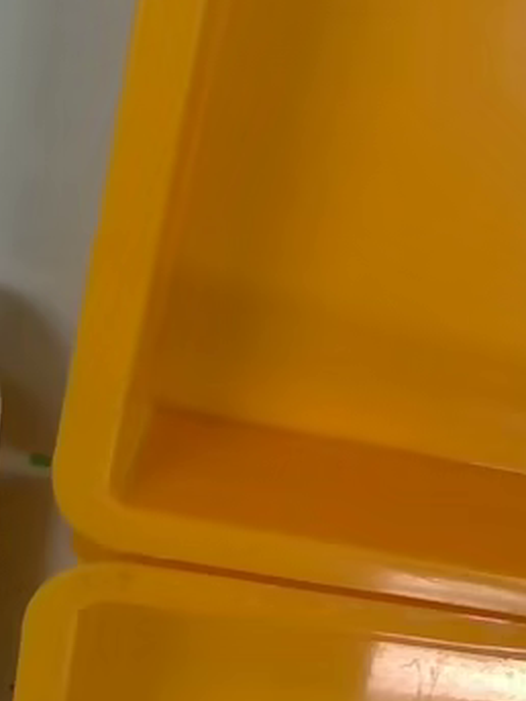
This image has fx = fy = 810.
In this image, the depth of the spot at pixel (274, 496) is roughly 26.5 cm.
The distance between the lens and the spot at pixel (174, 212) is 23.6 cm.
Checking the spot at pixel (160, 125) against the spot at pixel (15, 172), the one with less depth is the spot at pixel (160, 125).
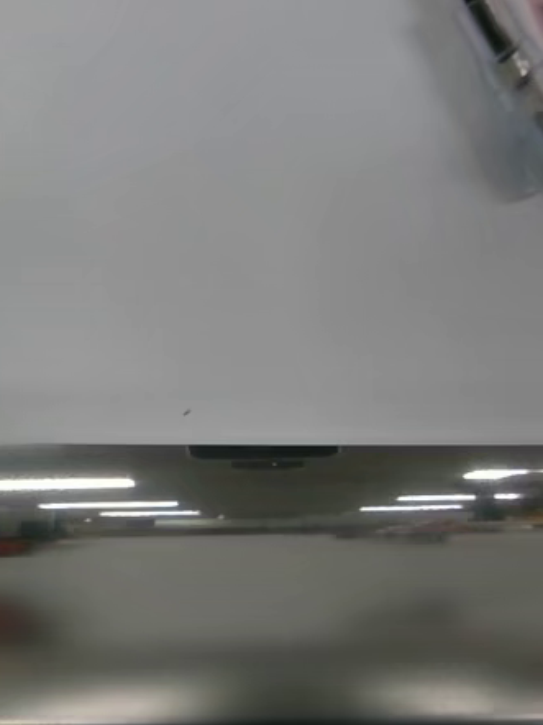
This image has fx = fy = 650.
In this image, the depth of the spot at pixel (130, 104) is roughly 16.1 cm.
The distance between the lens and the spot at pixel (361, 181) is 17.0 cm.
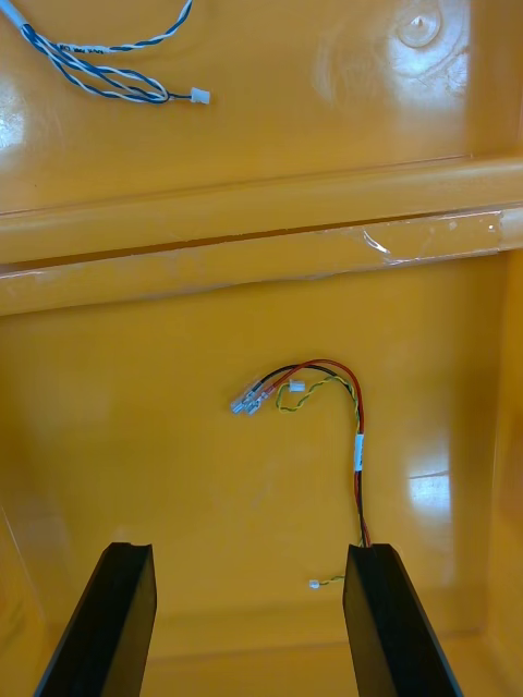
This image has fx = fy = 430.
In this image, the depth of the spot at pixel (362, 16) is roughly 18.3 cm.
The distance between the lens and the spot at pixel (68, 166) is 20.2 cm.
